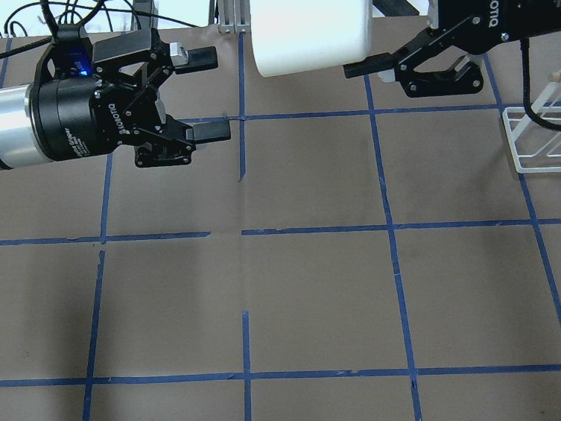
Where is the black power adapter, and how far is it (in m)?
(388, 1), 1.157 m
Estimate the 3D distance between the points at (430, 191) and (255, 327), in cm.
38.6
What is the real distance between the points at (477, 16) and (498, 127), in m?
0.645
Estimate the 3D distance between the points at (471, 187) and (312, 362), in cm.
41.5
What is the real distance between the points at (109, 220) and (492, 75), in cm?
76.7
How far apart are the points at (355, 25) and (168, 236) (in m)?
0.563
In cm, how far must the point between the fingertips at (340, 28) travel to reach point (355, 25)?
2.1
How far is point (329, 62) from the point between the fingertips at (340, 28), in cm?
2.7
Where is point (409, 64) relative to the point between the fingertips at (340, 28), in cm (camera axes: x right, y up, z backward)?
5.4, -2.8, 0.1
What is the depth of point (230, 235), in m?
0.885
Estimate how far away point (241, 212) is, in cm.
90.2
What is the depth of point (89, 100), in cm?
46.3
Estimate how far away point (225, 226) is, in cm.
89.4
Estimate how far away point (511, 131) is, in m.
0.917
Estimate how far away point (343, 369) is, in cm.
78.3
